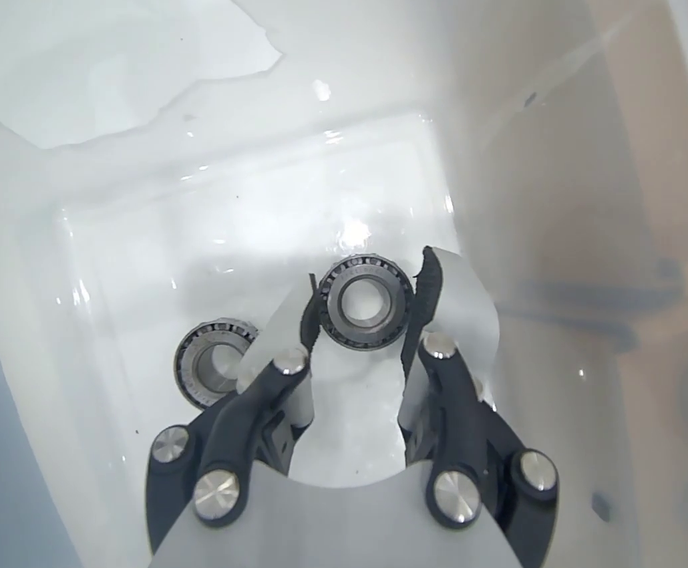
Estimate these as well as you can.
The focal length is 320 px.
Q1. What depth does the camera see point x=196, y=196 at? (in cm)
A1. 13.6 centimetres.

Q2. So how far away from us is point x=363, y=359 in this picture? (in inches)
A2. 5.6 inches.

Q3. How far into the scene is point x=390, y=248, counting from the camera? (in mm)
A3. 137 millimetres.

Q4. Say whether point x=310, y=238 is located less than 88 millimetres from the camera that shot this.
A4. No.

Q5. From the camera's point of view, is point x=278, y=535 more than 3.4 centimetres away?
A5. Yes.

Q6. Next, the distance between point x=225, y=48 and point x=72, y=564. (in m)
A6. 0.256 metres.

